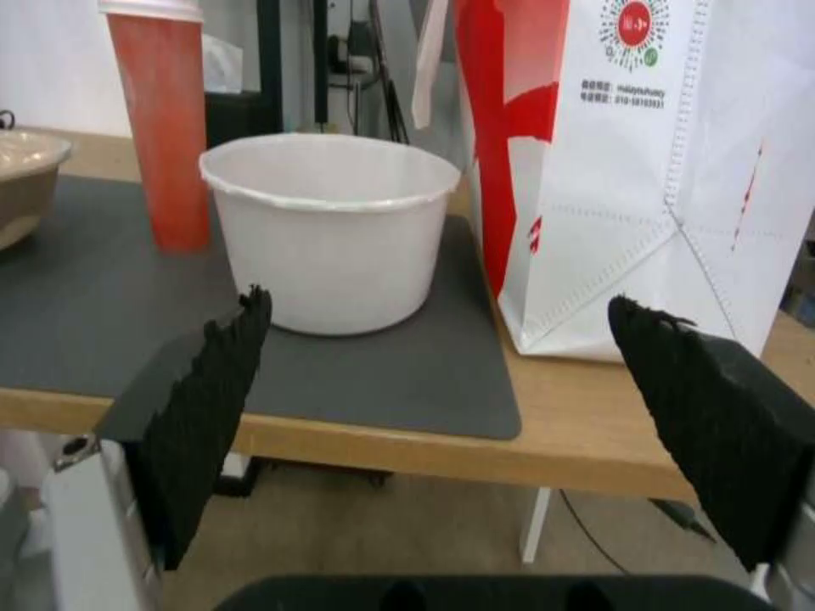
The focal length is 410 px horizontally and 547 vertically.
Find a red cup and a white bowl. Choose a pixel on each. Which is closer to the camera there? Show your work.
Red cup: pixel (157, 49), depth ≈ 37.0 cm
White bowl: pixel (332, 219), depth ≈ 28.9 cm
Depths: 28.9 < 37.0
Closer: white bowl
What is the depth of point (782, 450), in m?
0.073
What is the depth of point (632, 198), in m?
0.289
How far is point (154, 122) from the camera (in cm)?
39.3
